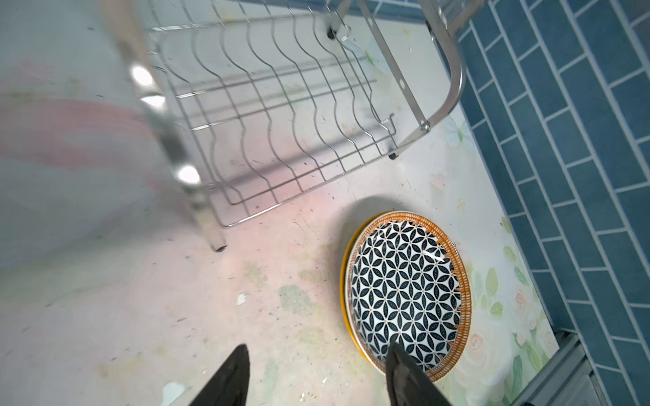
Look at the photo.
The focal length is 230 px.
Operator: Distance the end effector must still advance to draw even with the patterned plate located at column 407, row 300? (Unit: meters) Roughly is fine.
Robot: 0.18 meters
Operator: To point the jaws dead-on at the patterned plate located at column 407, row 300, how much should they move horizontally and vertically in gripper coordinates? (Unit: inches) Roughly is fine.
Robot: 5 inches right, 6 inches down
